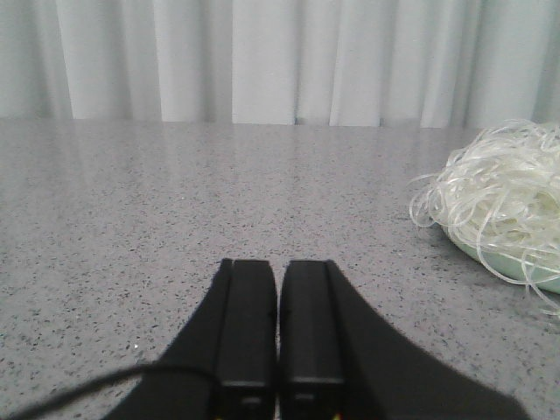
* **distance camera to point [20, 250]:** 322 mm
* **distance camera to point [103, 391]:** 198 mm
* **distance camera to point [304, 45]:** 680 mm
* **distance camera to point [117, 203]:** 405 mm
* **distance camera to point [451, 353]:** 222 mm
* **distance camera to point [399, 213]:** 382 mm
